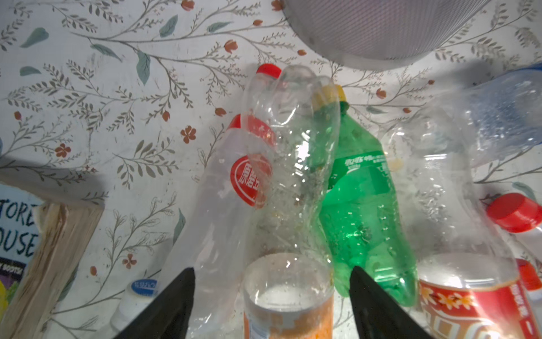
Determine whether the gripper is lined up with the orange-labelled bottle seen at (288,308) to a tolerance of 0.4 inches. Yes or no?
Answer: No
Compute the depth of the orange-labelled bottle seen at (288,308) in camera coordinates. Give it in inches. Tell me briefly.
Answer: Approximately 4.1 inches.
